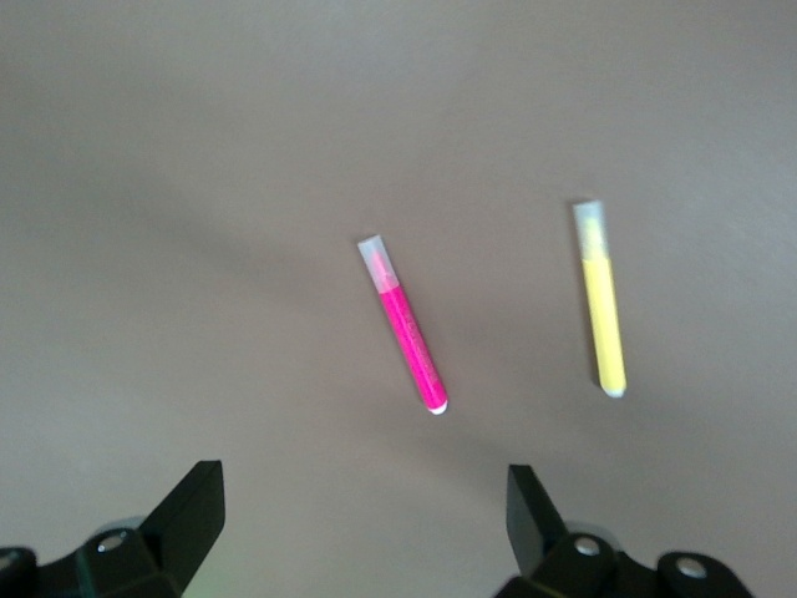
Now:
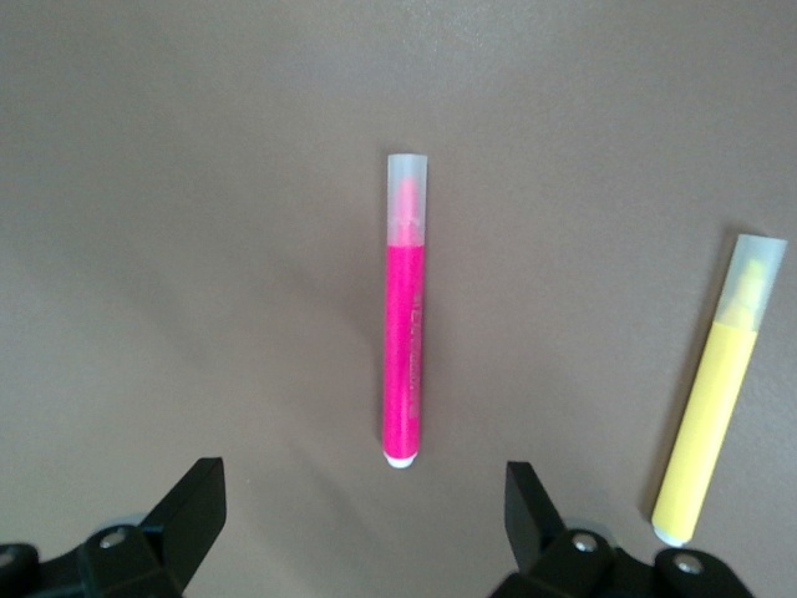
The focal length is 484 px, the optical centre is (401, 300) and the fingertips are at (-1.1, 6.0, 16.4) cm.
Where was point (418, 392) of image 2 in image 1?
[432, 366]
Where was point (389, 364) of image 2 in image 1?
[408, 358]
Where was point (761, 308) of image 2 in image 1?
[604, 242]
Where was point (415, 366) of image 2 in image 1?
[424, 353]
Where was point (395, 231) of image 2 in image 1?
[379, 284]
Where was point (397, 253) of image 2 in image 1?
[386, 296]
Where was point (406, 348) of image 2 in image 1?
[414, 345]
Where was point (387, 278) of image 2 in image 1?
[386, 311]
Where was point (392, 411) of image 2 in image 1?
[422, 383]
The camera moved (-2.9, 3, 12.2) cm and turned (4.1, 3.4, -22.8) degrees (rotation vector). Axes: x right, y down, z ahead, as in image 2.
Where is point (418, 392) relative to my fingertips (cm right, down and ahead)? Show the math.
Same point in image 1: (432, 366)
Lens distortion: small
Corrected for the turn = (432, 366) rotated by (-4.1, -3.4, 22.8) degrees = (369, 402)
Disparity in x = 369 − 418 = -49 px
Pixels from centre = 369 − 401 = -32 px
Depth = (focal length × move right − pixels from centre × move ahead) / disparity = (484 × (-2.9) − (-32) × 12.2) / (-49) = (-1403.6 − (-390.4)) / (-49) = -1013.2 / (-49) = 20.7 cm
Right of the camera = (x − centre x) × depth / focal length = (418 − 401) × 20.7 / 484 = 0.7 cm
Down from the camera = (y − centre y) × depth / focal length = (392 − 300) × 20.7 / 484 = 3.9 cm
From the fingertips = (right, down, depth) − fingertips = (0.7, 3.9, 20.7) − (-1.1, 6.0, 16.4) = (1.8, -2.1, 4.3) cm
Would the fingertips close on that exact spot? no
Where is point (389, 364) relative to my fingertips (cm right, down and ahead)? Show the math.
Same point in image 1: (408, 358)
Lens distortion: small
Corrected for the turn = (408, 358) rotated by (-4.1, -3.4, 22.8) degrees = (350, 385)
Disparity in x = 350 − 389 = -39 px
Pixels from centre = 350 − 401 = -51 px
Depth = (focal length × move right − pixels from centre × move ahead) / disparity = (484 × (-2.9) − (-51) × 12.2) / (-39) = (-1403.6 − (-622.2)) / (-39) = -781.4 / (-39) = 20.0 cm
Right of the camera = (x − centre x) × depth / focal length = (389 − 401) × 20.0 / 484 = -0.5 cm
Down from the camera = (y − centre y) × depth / focal length = (364 − 300) × 20.0 / 484 = 2.6 cm
From the fingertips = (right, down, depth) − fingertips = (-0.5, 2.6, 20.0) − (-1.1, 6.0, 16.4) = (0.6, -3.4, 3.6) cm
Would the fingertips close on that exact spot? no
